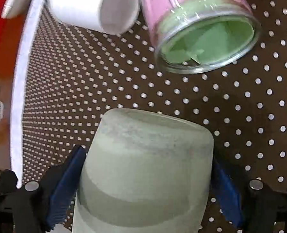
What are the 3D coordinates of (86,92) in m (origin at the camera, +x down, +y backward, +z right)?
(-0.028, -0.220, -0.066)

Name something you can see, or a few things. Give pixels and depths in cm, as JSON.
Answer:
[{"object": "frosted green cup", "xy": [143, 205], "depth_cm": 7.6}]

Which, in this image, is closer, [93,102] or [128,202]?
[128,202]

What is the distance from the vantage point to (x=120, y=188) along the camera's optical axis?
7.8cm

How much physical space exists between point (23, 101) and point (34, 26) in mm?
170

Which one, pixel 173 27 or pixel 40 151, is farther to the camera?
pixel 40 151

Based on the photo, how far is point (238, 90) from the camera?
0.13 m

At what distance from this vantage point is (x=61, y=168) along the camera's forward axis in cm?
8.9

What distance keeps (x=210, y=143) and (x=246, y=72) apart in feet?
0.22

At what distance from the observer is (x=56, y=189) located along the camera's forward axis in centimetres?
7.6

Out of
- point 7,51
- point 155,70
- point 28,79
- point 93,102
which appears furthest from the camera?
point 7,51

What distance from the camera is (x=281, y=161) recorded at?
0.10 m

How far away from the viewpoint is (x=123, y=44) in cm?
19.1

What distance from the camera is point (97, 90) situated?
0.684ft

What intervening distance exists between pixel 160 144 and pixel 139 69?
0.367ft

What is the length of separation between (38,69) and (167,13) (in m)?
0.30

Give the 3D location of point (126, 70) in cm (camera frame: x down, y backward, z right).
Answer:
(-4.4, -18.6, -1.6)

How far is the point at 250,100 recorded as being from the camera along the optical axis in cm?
12.1
